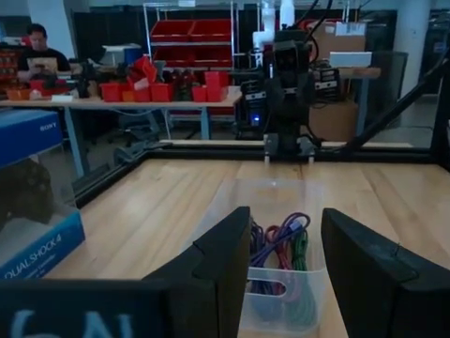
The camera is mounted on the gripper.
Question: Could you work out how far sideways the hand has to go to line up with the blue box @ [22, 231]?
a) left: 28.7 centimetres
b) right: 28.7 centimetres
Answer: a

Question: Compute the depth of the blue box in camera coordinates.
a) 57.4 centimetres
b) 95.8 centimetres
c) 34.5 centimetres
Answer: c

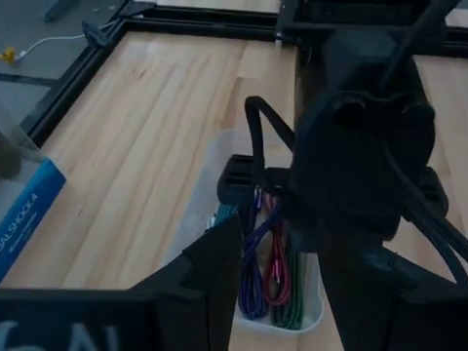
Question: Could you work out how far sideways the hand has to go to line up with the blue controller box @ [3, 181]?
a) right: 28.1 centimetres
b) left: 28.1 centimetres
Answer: b

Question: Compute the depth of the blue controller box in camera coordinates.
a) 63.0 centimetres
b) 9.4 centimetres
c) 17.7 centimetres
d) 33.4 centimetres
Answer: d

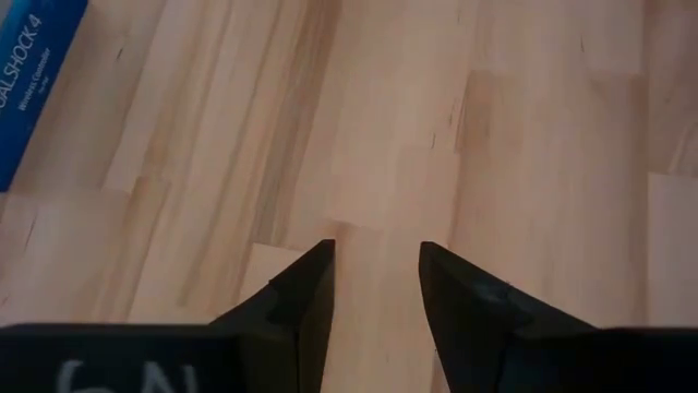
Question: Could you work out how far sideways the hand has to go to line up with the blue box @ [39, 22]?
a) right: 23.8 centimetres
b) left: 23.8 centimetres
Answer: b

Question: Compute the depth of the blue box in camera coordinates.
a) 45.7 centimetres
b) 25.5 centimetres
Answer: b

